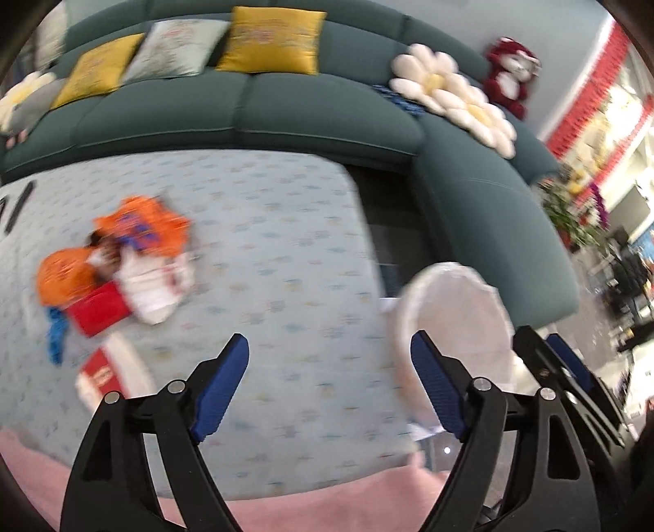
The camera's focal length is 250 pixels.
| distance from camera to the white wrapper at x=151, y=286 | 24.1 cm |
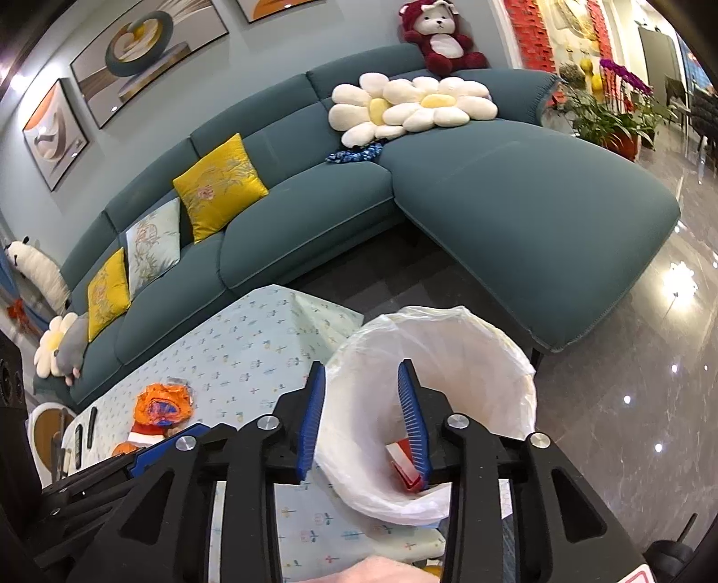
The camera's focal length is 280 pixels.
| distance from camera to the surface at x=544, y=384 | 62.8 cm |
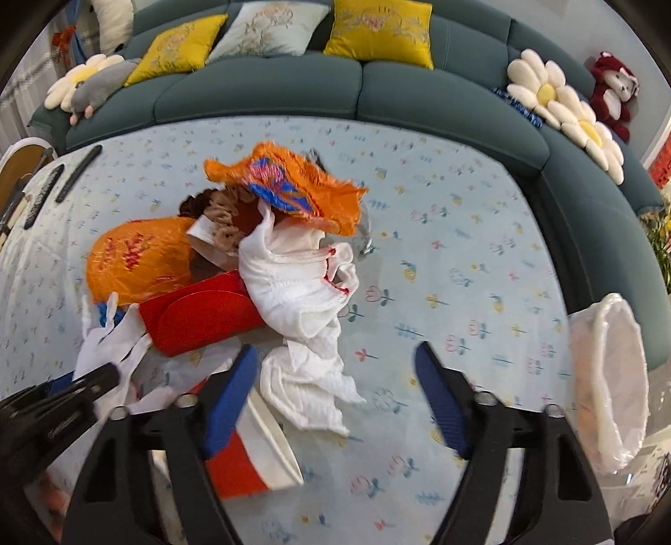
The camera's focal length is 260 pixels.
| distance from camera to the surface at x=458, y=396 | 7.4 cm |
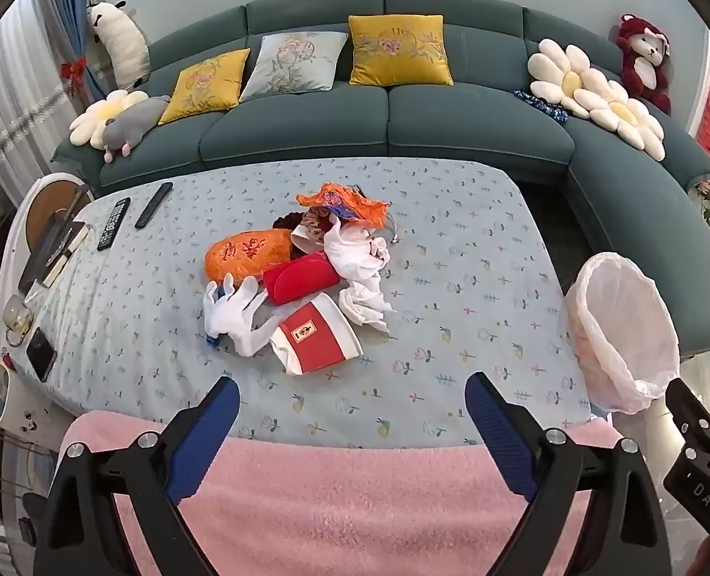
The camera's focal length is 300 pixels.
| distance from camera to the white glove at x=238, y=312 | 35.8 cm |
